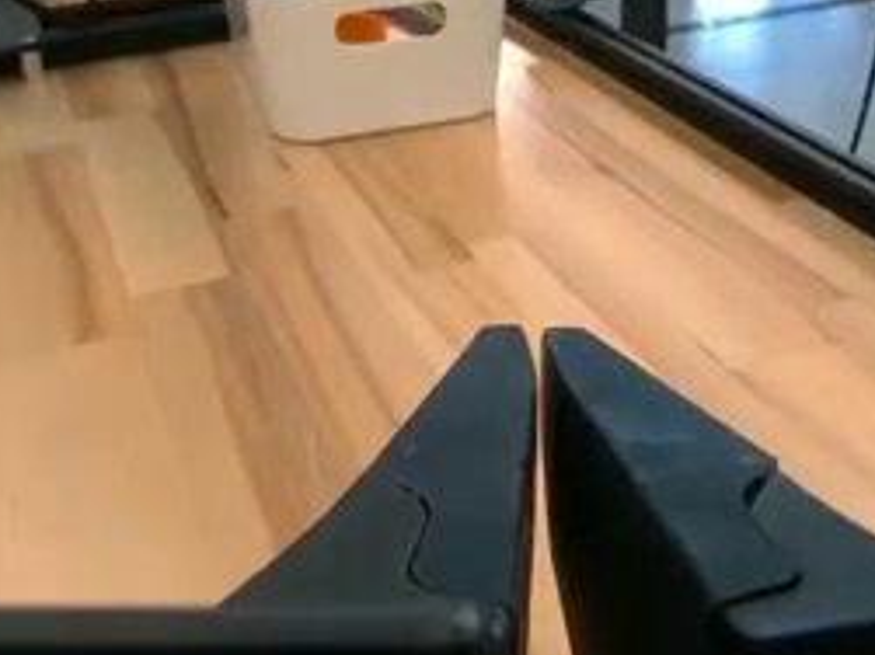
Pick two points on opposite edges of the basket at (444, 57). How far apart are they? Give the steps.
Actual size ≈ 14.0 cm
Opposite edges: (236, 34), (502, 1)
Size in pixels = √((502 − 236)² + (34 − 1)²) = 268 px
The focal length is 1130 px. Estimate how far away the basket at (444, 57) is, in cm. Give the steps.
Depth = focal length × actual size ÷ size in pixels = 1130 × 14.0 ÷ 268 = 59.0 cm
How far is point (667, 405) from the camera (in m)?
0.09
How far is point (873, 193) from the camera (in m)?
0.47
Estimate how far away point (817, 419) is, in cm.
36.3
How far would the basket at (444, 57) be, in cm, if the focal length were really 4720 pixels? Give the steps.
Depth = focal length × actual size ÷ size in pixels = 4720 × 14.0 ÷ 268 = 246.6 cm
